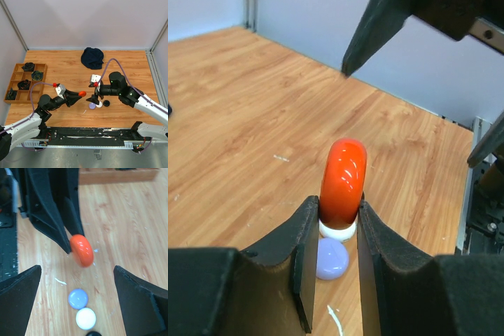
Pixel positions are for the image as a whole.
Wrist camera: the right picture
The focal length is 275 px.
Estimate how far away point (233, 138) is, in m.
0.441
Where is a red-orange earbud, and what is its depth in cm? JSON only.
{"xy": [344, 175], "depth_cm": 12.7}
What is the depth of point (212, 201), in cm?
34.9
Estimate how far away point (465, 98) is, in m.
0.713
